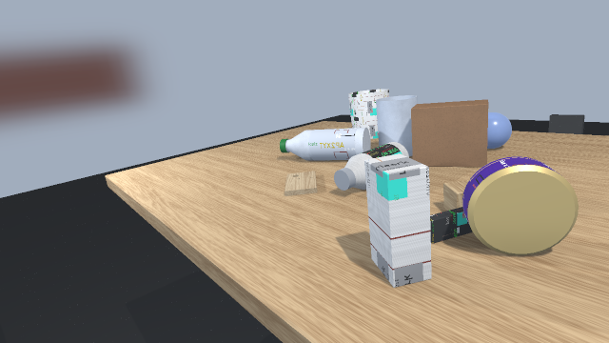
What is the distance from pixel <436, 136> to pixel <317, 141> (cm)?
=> 22 centimeters
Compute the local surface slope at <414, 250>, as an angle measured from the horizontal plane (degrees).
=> 90°
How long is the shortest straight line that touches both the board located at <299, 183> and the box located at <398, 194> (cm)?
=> 21 centimeters
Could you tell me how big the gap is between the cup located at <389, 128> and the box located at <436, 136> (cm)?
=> 2 centimeters
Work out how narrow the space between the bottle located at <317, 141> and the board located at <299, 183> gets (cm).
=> 7 centimeters
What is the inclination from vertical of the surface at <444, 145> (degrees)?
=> 0°
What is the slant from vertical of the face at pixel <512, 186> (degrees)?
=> 0°
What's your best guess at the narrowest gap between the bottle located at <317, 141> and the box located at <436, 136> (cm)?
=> 9 centimeters
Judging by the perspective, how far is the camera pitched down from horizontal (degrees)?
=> 16°
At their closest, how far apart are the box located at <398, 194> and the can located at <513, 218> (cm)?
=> 5 centimeters
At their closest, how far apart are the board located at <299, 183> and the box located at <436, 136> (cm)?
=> 17 centimeters
